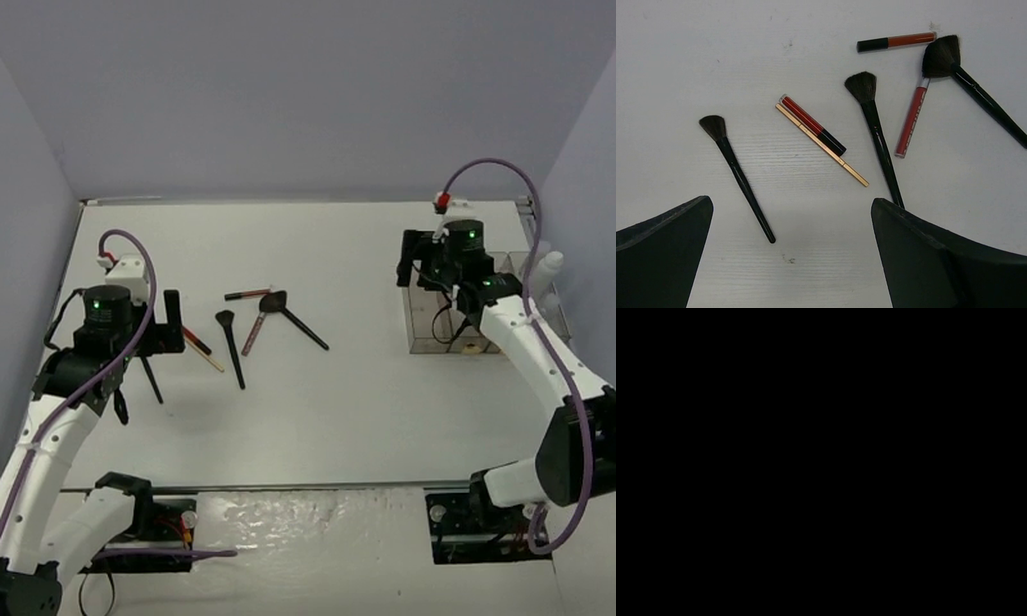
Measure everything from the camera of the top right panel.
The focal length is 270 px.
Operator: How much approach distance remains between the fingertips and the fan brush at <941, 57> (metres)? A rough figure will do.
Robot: 0.24
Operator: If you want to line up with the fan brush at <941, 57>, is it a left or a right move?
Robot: right
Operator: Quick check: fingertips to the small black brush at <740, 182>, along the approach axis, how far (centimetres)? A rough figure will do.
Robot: 11
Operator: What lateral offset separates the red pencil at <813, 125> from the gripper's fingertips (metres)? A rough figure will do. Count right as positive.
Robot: 0.02
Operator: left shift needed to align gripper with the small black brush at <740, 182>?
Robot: Yes.
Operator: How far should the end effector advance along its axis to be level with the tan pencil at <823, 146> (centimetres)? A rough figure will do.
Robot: 16
